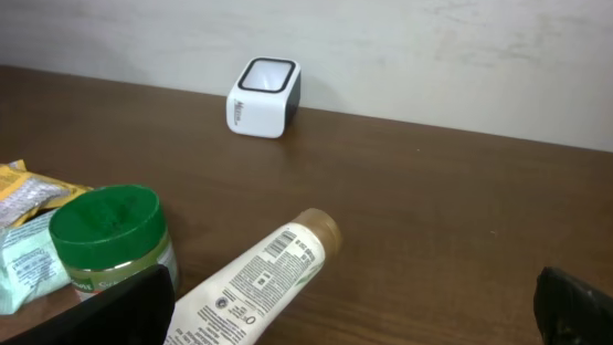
Q: Suppose a lens blur is added that grows stronger with distance from the camera. Which of the tube near (x=224, y=314) or the yellow packet near (x=33, y=192) would be less blurred?
A: The tube.
Q: To stop the yellow packet near (x=33, y=192) from being pushed sideways into the tube near (x=224, y=314), which side of the yellow packet near (x=33, y=192) should a stopper go on, right or left, as the camera sees it?
A: Right.
Q: In a depth map from this camera where larger values mean farther, would the yellow packet near (x=33, y=192) have a smaller value than the tube near (x=224, y=314)?
A: No.
Q: If you number the objects in this photo along a horizontal line so that the yellow packet near (x=33, y=192) gets a larger number than the tube near (x=224, y=314), do you start counting from the left or right?
A: Right.
